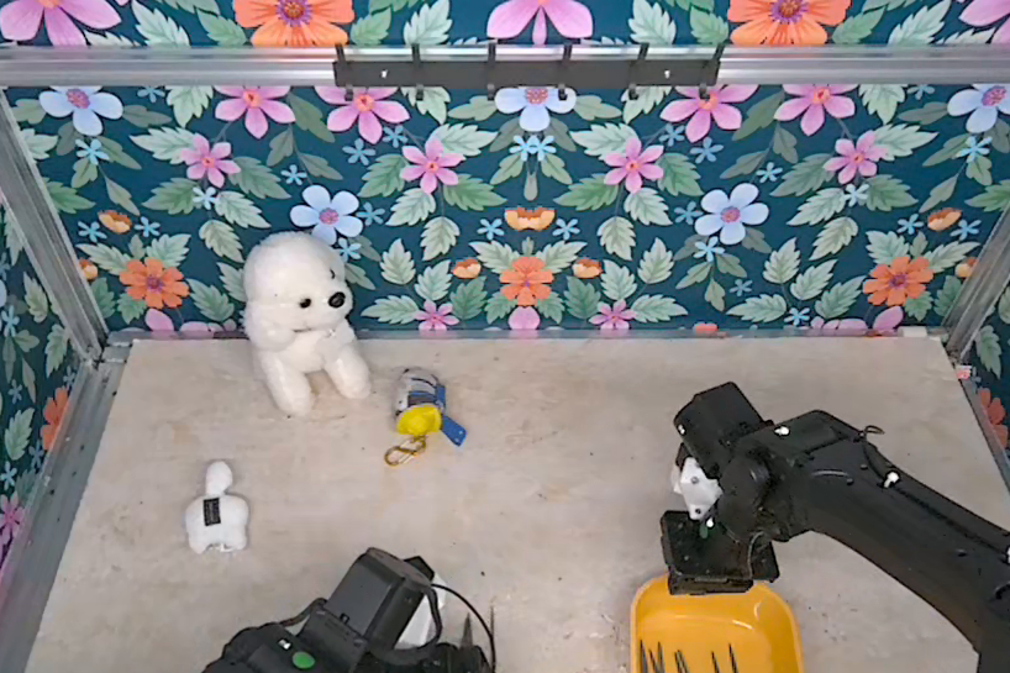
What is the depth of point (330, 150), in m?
1.053
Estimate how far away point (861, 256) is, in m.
1.172
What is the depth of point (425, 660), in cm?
75.4
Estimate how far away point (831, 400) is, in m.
1.167
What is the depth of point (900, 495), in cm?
59.0
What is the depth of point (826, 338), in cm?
126.0
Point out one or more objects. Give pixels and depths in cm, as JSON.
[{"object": "yellow blue small toy", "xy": [417, 404], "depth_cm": 109.6}, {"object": "white plush seal toy", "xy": [298, 298], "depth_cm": 103.1}]
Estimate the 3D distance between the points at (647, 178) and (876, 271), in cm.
34.9
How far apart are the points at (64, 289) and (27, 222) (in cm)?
10.7
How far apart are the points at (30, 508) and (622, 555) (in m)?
0.727
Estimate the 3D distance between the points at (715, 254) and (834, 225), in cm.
14.7
